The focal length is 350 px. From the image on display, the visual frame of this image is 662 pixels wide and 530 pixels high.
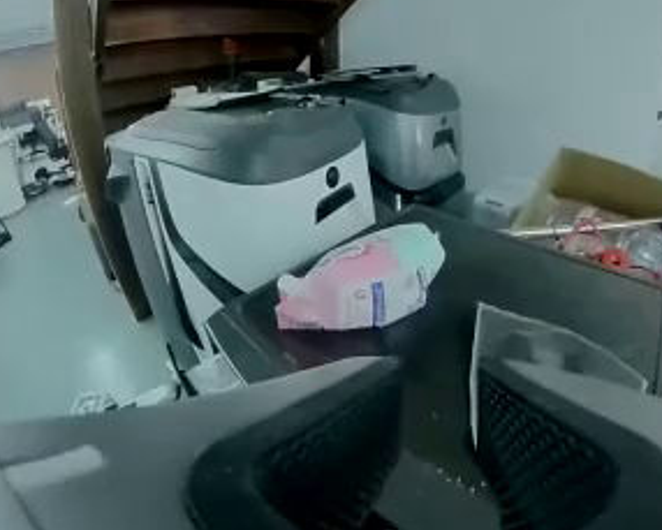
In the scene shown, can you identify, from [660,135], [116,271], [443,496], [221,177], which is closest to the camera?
[443,496]

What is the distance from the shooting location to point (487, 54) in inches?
46.94

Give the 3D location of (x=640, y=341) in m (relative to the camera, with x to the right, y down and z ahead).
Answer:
(0.417, 0.133, 0.372)

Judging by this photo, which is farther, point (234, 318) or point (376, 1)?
point (376, 1)

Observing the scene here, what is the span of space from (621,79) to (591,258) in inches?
35.86

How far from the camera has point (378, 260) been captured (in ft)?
1.581

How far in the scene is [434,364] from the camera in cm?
43.5

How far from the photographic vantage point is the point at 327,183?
2.660ft

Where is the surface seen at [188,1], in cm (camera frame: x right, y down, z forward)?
(-70.2, -109.3, 128.6)

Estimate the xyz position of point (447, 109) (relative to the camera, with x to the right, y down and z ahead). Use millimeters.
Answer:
(432, -595, 1198)

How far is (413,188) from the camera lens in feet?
4.146

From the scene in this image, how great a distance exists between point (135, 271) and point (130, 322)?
0.310 metres

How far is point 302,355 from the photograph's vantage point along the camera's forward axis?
1.598ft

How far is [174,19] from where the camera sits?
1327 mm

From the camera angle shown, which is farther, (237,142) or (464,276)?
(237,142)

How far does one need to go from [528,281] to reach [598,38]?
1108mm

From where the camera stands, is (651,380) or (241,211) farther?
(241,211)

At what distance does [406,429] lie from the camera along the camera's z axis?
37.2 centimetres

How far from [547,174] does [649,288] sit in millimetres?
529

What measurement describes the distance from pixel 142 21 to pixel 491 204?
162.8cm

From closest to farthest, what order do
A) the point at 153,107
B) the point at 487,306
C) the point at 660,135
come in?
the point at 487,306
the point at 660,135
the point at 153,107

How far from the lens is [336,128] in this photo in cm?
80.3

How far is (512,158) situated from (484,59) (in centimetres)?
47.1
